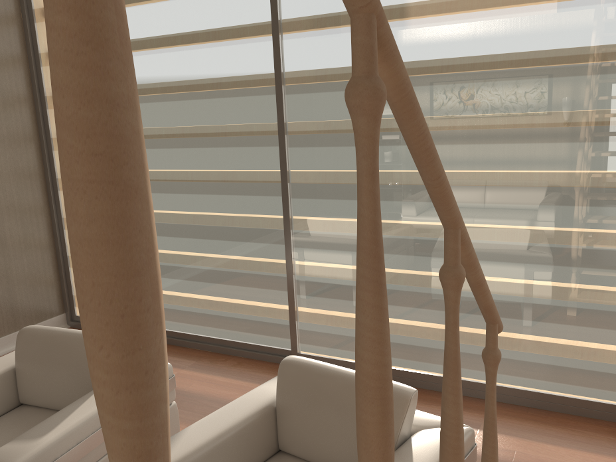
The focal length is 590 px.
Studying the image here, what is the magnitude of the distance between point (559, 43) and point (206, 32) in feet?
7.02

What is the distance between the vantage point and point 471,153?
3156 mm

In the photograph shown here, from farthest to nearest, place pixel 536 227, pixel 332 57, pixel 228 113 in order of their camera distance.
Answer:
pixel 228 113 → pixel 332 57 → pixel 536 227

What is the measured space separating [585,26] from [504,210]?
3.18 ft

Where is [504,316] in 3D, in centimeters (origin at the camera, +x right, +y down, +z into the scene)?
(109, 48, 325)

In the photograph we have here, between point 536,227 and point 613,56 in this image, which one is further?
point 536,227

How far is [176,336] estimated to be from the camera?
4.47m

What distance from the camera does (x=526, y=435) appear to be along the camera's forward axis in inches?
118

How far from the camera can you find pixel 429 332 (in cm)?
347

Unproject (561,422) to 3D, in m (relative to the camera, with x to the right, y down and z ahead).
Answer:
(1.35, 1.02, 3.11)

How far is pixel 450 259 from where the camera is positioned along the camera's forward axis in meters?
1.13

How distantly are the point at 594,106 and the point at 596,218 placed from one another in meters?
0.55

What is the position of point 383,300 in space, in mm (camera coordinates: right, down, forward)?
(97, 89, 754)

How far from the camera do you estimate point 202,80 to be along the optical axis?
154 inches

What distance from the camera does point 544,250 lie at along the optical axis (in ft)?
10.1

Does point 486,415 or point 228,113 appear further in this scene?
point 228,113

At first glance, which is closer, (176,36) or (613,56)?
(613,56)

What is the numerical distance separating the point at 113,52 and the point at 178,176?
3.92 m

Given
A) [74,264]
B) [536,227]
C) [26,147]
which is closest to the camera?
[74,264]

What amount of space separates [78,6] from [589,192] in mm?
3018

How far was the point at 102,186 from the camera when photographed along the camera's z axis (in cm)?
34

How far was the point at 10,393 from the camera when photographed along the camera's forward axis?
2764 mm

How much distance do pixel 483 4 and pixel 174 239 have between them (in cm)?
257
